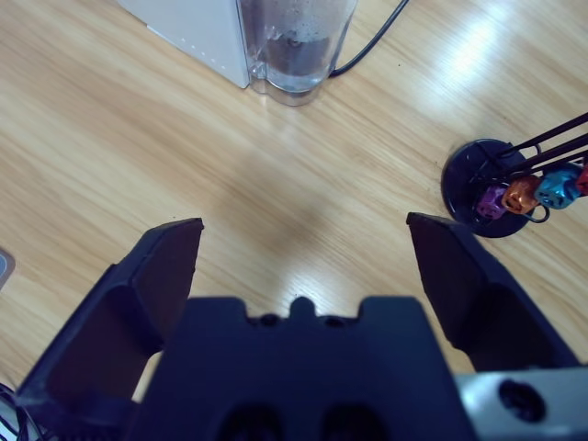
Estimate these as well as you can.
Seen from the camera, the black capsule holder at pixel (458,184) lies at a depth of 29.6cm.
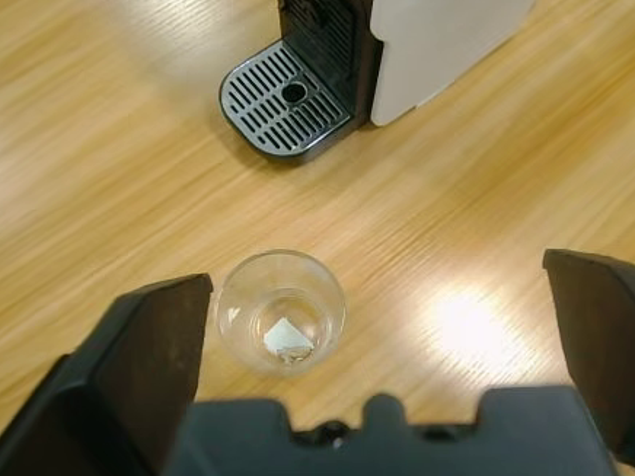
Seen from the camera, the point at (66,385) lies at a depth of 7.6cm.
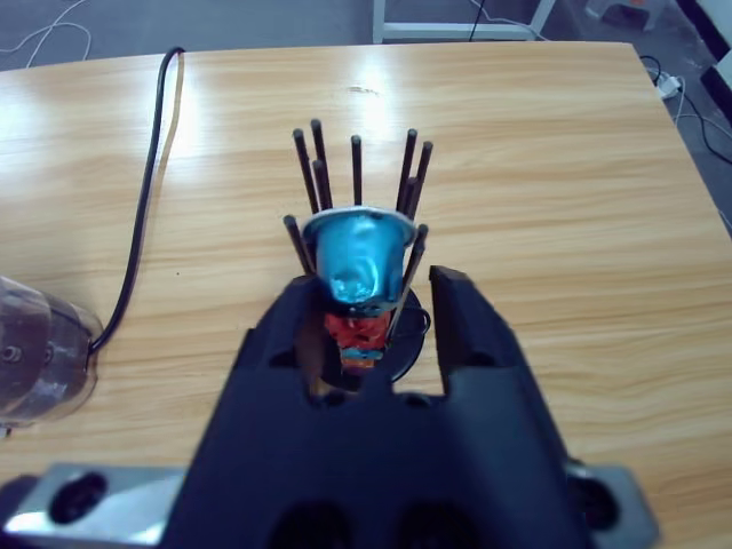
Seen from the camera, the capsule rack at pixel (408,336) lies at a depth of 28.9cm.
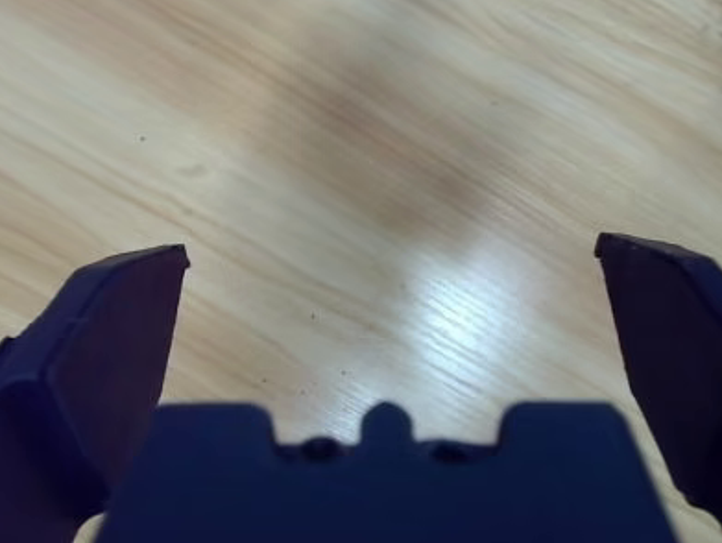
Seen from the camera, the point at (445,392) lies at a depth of 27.4cm.
